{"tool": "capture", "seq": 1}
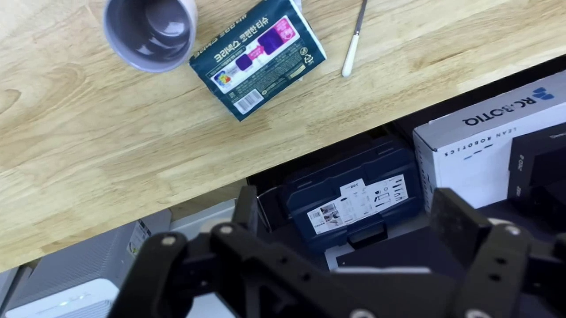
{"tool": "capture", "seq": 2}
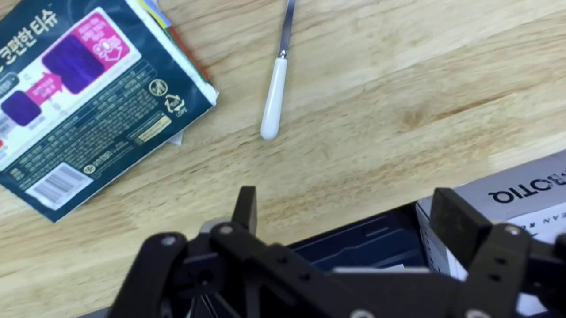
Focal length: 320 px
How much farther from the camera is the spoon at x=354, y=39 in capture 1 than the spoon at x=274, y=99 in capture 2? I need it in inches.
9.1 inches.
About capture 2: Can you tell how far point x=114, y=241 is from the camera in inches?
11.3 inches.
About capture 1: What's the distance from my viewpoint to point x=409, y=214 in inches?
39.7 inches.
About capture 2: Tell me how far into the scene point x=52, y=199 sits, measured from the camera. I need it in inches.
9.2 inches.
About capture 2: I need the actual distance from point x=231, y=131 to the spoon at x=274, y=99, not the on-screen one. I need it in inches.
1.7 inches.
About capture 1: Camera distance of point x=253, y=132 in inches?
20.9 inches.
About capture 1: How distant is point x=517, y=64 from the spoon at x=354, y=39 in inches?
11.2 inches.
